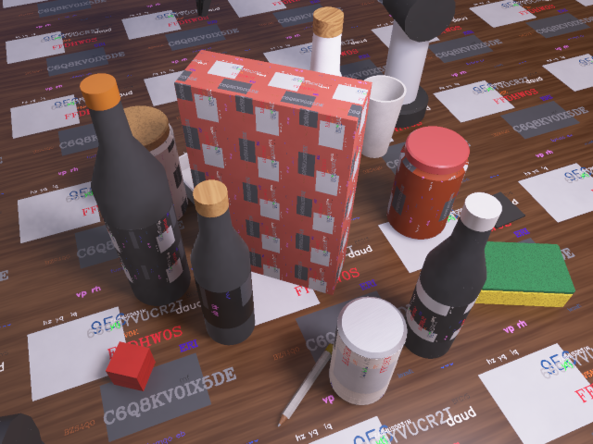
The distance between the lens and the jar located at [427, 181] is 626 millimetres.
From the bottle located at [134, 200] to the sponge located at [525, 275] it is 464 millimetres.
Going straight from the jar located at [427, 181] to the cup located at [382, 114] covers 163 millimetres.
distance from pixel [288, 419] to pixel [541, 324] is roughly 327 millimetres
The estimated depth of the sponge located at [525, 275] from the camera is 636 millimetres.
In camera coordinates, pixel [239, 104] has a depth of 469 millimetres.
